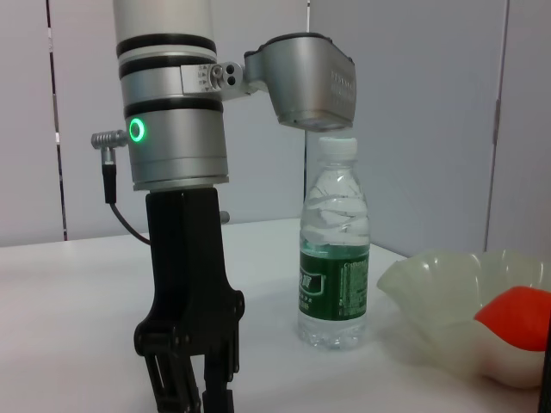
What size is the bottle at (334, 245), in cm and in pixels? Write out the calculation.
Physical size ~ 17.6 cm
Edges: (333, 348), (336, 138)
Size in pixels = sqrt((336 - 333)**2 + (348 - 138)**2) = 210 px
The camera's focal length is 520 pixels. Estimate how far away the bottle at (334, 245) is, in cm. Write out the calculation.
Distance from the camera = focal length * physical size / size in pixels = 520 * 17.6 / 210 = 43.6 cm
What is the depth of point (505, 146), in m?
0.559
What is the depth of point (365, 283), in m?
0.437
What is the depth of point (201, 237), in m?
0.273
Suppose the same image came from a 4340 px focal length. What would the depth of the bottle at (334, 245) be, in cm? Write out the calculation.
Distance from the camera = focal length * physical size / size in pixels = 4340 * 17.6 / 210 = 363.7 cm
